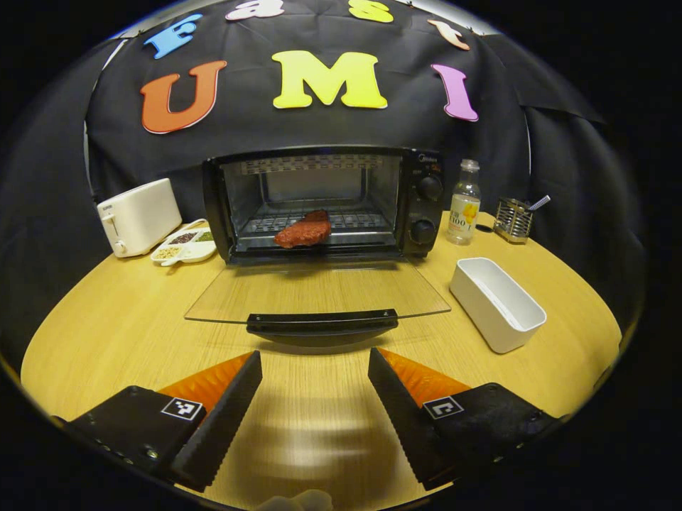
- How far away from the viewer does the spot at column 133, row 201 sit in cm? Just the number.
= 30.1
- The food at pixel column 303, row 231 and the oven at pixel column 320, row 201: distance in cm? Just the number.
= 20.6
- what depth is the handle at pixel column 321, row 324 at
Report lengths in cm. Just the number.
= 17.9
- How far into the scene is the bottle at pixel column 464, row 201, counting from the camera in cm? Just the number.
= 35.5
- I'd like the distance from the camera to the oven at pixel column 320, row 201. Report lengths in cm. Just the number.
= 46.9
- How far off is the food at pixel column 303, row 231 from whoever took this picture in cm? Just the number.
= 28.6
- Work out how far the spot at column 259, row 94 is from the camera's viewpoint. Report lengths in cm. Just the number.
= 44.1
